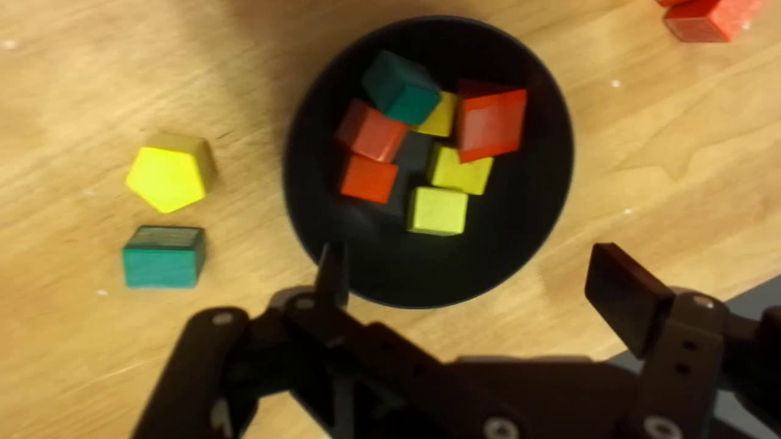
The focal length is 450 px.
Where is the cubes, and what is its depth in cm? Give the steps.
Position in the image: (462, 171)
Opposite edges: (431, 164), (487, 177)
Size in the image = sqrt((487 - 431)**2 + (177 - 164)**2) = 57 px
Actual size ~ 3.9 cm
Depth = focal length * actual size / size in the image = 450 * 3.9 / 57 = 30.8 cm
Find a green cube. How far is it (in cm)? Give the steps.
Position in the image: (401, 88)
Opposite edges: (369, 67), (431, 111)
Size in the image = sqrt((431 - 369)**2 + (111 - 67)**2) = 76 px
Actual size ~ 4.4 cm
Depth = focal length * actual size / size in the image = 450 * 4.4 / 76 = 26.1 cm
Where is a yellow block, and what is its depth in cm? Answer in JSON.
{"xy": [165, 180], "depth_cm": 24.9}
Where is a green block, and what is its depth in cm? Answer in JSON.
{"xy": [161, 265], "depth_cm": 27.1}
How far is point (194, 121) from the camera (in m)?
0.28
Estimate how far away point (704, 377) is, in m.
0.08
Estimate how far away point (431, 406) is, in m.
0.07
